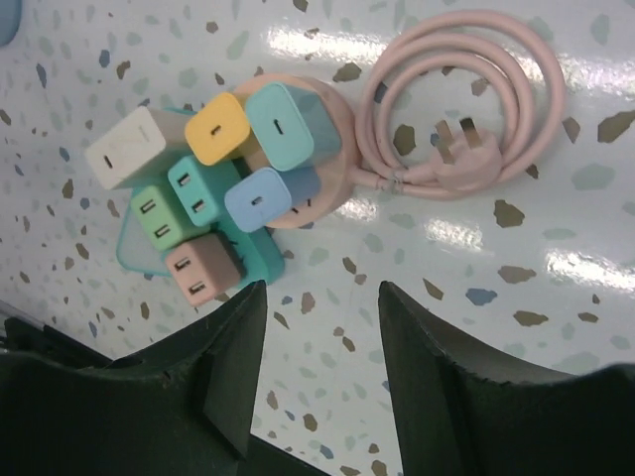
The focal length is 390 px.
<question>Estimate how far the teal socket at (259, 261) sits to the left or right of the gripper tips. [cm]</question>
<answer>4.6 centimetres left</answer>
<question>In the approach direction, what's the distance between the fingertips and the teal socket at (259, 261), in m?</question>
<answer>roughly 0.089 metres</answer>
